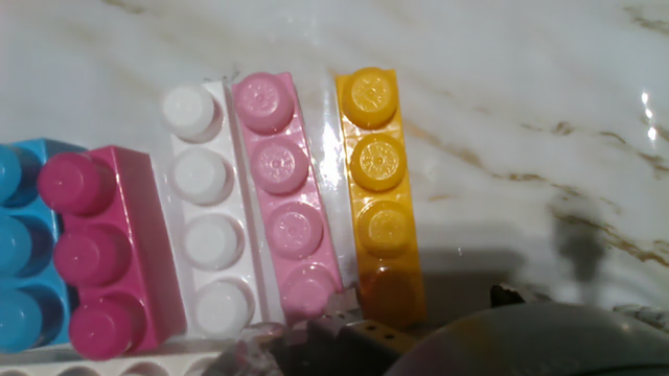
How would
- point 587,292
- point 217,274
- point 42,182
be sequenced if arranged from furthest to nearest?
point 587,292 → point 217,274 → point 42,182

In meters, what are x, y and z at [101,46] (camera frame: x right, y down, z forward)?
(-0.131, -0.079, 0.260)

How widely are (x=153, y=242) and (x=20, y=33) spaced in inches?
5.59

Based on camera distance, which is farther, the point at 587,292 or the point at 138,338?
the point at 587,292

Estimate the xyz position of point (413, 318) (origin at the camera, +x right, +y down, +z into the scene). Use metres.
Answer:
(0.035, 0.061, 0.229)

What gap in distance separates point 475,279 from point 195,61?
19.2 cm

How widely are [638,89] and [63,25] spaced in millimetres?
317

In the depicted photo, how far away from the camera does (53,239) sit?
0.217 metres

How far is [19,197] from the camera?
0.209m

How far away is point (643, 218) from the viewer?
256mm

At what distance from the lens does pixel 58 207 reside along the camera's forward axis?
20.0 cm

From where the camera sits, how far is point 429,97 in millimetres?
259

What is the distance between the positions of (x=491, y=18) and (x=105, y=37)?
21.2 centimetres

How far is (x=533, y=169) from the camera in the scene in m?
0.257

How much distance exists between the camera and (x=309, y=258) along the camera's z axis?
0.232 m

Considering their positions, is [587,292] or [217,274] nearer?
[217,274]

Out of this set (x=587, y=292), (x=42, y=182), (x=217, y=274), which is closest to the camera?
(x=42, y=182)

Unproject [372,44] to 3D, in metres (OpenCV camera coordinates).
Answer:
(0.017, -0.081, 0.260)

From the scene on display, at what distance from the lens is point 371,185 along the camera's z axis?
0.737ft

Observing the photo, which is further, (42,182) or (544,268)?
(544,268)

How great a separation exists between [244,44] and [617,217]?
0.223m

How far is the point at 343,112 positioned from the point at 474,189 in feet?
0.273

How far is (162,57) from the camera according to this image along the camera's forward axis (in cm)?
26.0
